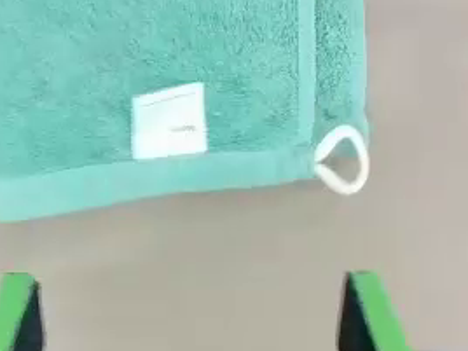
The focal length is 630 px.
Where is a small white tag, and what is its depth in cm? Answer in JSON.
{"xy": [170, 117], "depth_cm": 27.9}
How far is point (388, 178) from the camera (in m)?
0.303
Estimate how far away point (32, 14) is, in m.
0.258
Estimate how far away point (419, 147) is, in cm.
30.0
